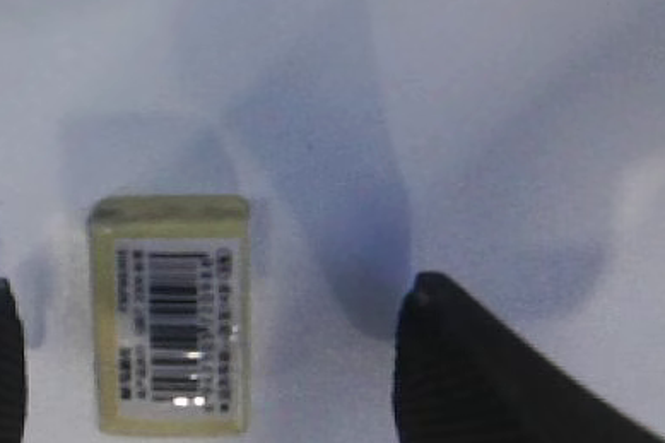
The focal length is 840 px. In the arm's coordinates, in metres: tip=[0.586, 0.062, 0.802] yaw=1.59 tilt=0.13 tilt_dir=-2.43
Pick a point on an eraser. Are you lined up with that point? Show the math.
Eraser: pixel (171, 315)
Spot straight below the gripper: (206, 298)
Offset right in the picture ~ -0.005 m
Offset up in the picture ~ 0.001 m
Picture right, in the arm's axes = (cos(yaw), sin(yaw)) = (cos(1.59), sin(1.59)) = (-0.019, 1.000)
Picture up, in the arm's axes = (-sin(yaw), cos(yaw)) = (-1.000, -0.019)
Move = offset right * picture right + offset up * picture up = -0.005 * (-0.019, 1.000) + 0.001 * (-1.000, -0.019) = (-0.001, -0.005) m
New position = tip + move = (0.586, 0.062) + (-0.001, -0.005) = (0.585, 0.057) m
Distance to move = sqrt((-0.001)**2 + (-0.005)**2) = 0.005 m
Lined up (within 0.02 m)? 0.005 < 0.02, so yes
